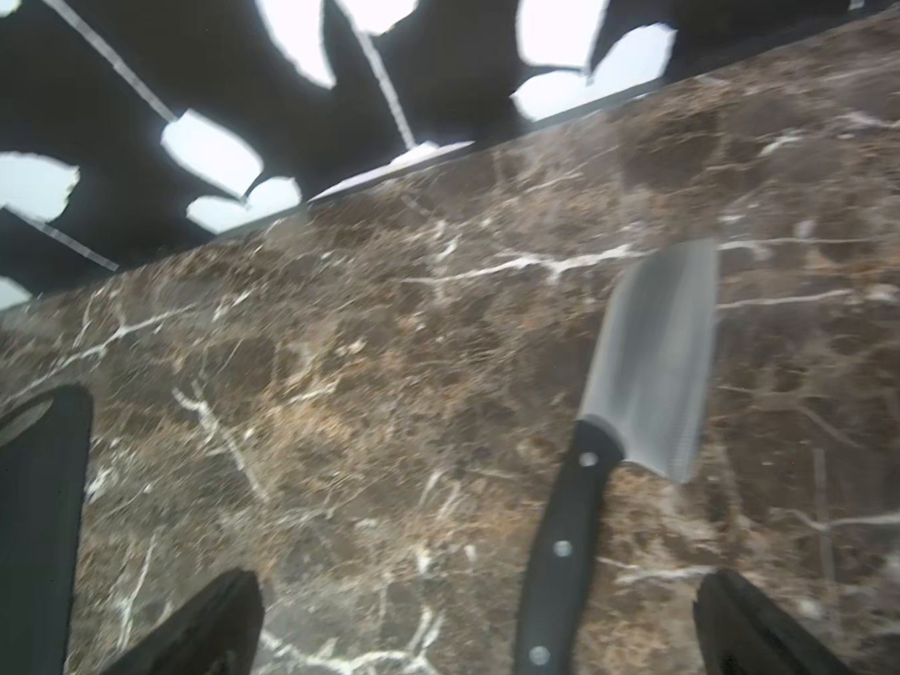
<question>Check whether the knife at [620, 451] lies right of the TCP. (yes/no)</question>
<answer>yes</answer>
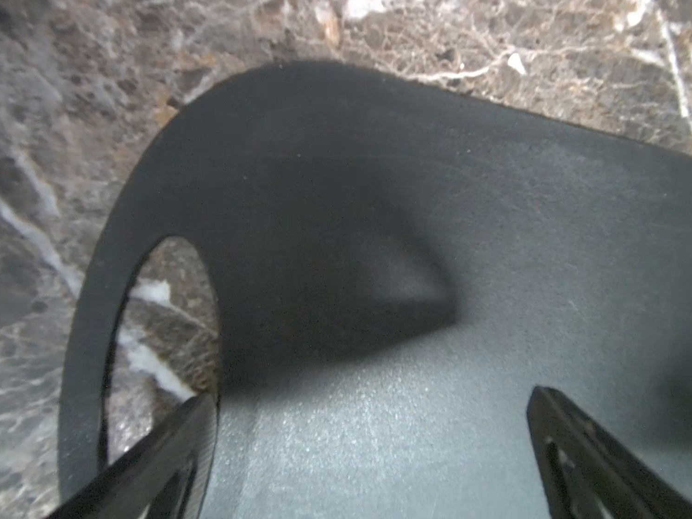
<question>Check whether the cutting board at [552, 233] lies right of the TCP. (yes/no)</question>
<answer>yes</answer>
